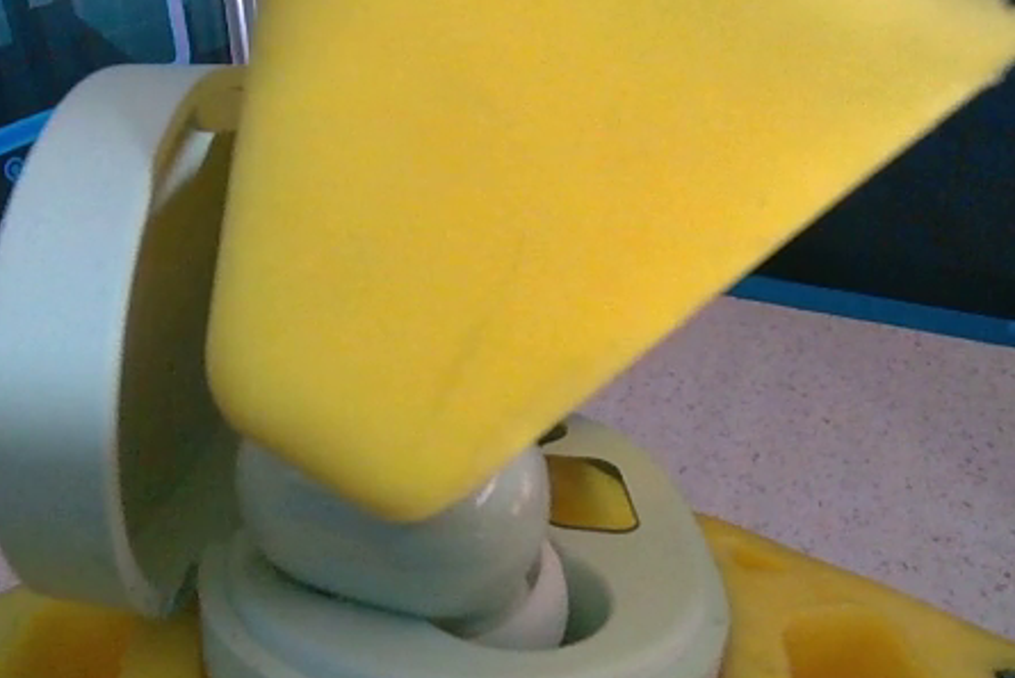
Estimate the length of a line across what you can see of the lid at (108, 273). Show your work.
True size ≈ 3.4 cm
Endpoints: (102, 602), (113, 68)
Size in the image = √((113 - 102)² + (602 - 68)²) = 534 px
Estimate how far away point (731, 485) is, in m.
0.488
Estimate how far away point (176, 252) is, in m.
0.060
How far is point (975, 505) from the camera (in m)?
0.465
